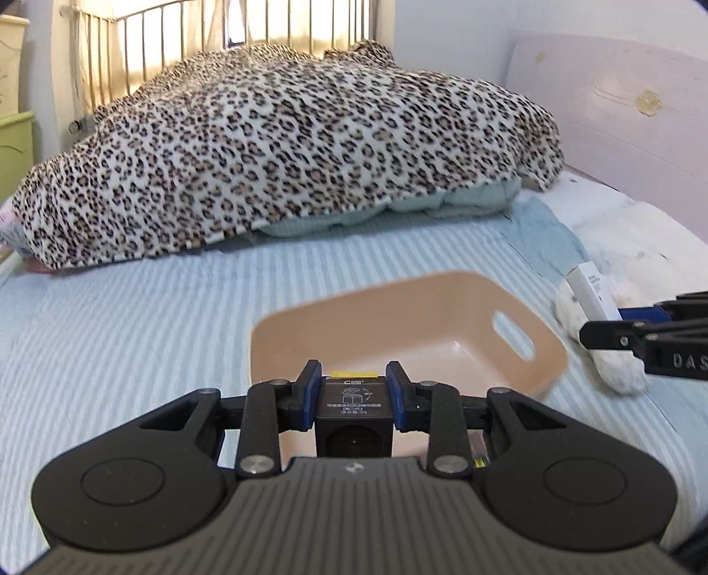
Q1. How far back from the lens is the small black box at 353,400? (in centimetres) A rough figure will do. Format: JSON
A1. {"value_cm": 11}

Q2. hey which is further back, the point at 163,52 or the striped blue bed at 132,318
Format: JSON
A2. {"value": "point at 163,52"}

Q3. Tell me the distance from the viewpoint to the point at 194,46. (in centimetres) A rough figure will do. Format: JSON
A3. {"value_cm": 126}

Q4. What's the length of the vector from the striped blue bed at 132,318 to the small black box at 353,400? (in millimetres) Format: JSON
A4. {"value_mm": 515}

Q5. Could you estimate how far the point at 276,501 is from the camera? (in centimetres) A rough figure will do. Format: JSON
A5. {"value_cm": 5}

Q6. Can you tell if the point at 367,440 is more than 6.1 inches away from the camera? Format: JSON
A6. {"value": false}

